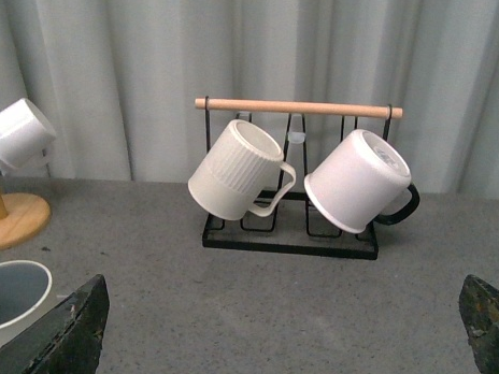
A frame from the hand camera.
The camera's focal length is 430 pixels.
> What's the approach distance from the fingertips to the cup located at (243, 160)? Roughly is fine.
35 cm.
